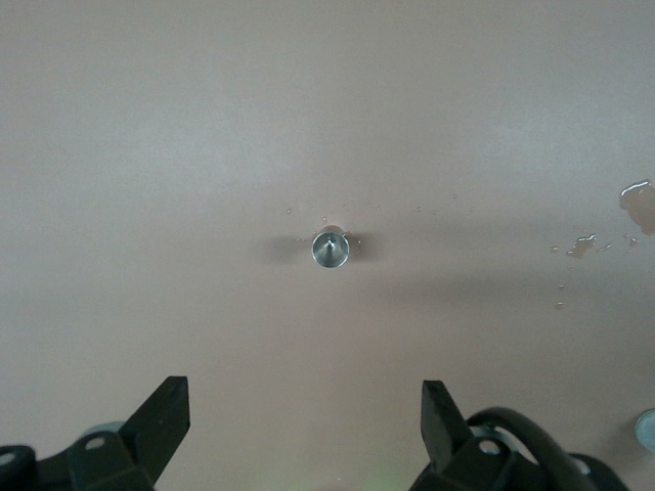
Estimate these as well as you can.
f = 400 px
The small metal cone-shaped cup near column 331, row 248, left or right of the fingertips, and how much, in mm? Roughly 10 mm to the right for the small metal cone-shaped cup near column 331, row 248.
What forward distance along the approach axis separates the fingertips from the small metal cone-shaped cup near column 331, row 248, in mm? About 430 mm along the axis.
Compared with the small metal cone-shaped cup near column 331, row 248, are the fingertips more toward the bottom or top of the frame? The fingertips are nearer the bottom of the frame than the small metal cone-shaped cup near column 331, row 248.
